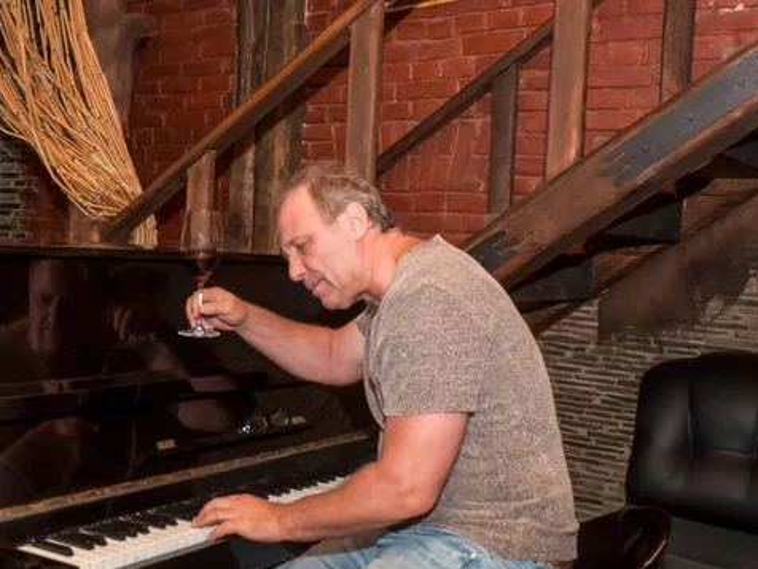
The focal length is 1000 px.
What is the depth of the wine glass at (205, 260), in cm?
198.7
